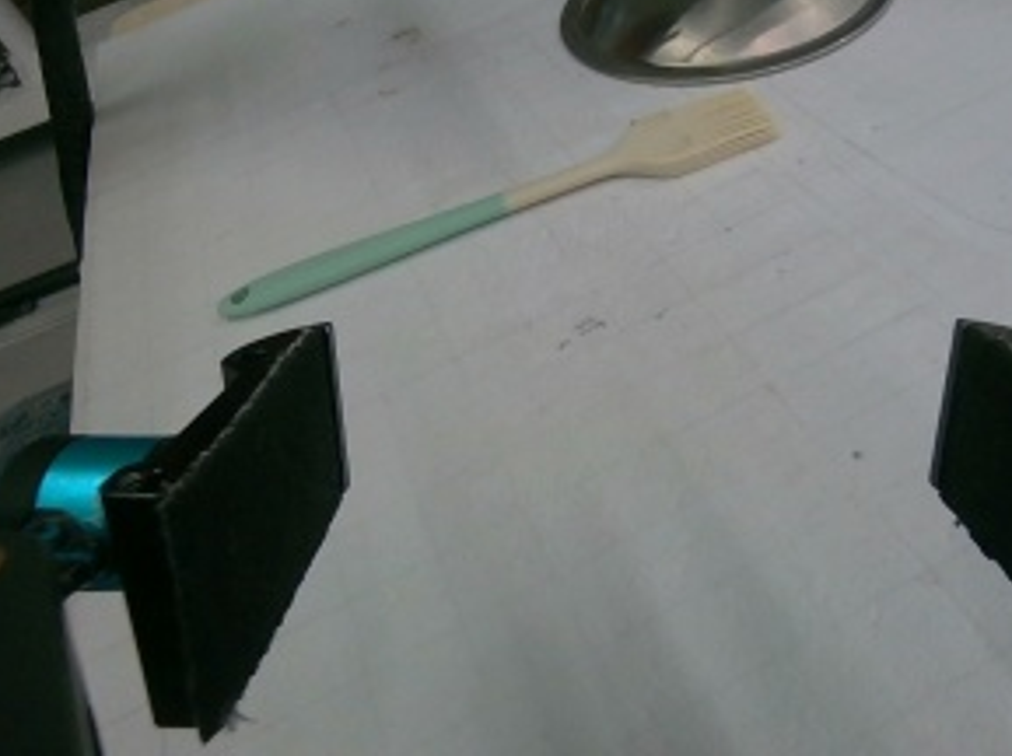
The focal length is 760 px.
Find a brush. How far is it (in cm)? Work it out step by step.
Pixel: (702, 134)
Opposite edges: (262, 276), (768, 112)
Apparent span = sqrt((768 - 262)^2 + (276 - 112)^2) = 532 px
True span ≈ 18.9 cm
Distance = focal length * true span / apparent span = 760 * 18.9 / 532 = 27.0 cm
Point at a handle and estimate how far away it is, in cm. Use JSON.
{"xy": [372, 253], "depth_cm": 26.6}
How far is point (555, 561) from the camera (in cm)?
18.0
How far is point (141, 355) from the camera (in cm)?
26.5
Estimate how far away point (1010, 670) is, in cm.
14.4
